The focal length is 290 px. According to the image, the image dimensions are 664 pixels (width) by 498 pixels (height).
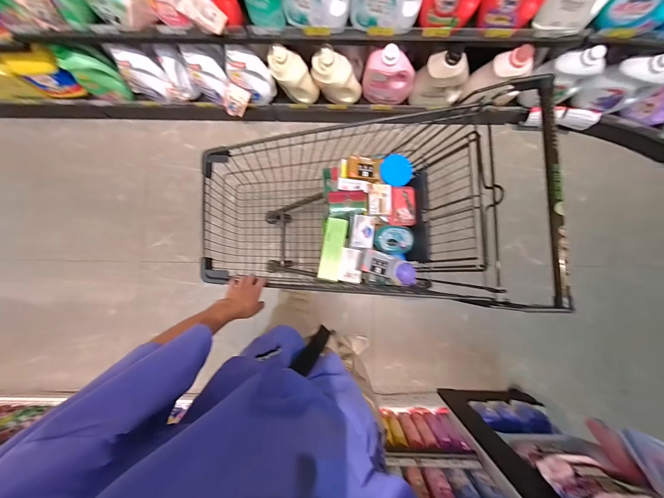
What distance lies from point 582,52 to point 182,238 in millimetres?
1892

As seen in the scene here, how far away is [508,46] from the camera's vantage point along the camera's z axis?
42.61 inches

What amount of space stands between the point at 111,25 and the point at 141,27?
0.381ft

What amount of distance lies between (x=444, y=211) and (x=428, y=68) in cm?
72.3

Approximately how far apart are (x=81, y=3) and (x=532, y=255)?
2059 mm

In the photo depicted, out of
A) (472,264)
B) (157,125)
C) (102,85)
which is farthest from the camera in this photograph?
(157,125)

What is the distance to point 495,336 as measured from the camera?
4.809ft

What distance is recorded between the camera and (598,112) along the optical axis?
1.31 metres

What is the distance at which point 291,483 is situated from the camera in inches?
10.20

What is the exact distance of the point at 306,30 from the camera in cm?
105.2

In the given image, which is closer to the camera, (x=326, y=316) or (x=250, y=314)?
(x=250, y=314)

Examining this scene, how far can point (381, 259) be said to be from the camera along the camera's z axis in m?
0.84

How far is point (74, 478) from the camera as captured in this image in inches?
7.62

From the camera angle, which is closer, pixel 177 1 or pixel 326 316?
pixel 177 1

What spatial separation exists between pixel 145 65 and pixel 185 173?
484 mm

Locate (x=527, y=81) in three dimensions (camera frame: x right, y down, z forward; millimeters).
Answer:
(418, -359, 628)

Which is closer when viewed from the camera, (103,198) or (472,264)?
(472,264)

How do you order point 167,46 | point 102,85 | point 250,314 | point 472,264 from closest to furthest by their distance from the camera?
point 250,314 < point 472,264 < point 167,46 < point 102,85

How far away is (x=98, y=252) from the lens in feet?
5.28

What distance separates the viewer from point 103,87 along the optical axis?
4.531ft

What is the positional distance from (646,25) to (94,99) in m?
2.27

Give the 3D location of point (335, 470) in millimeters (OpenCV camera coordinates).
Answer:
(4, 269, 357)

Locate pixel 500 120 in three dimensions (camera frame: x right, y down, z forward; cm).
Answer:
(87.4, -66.4, 151.7)
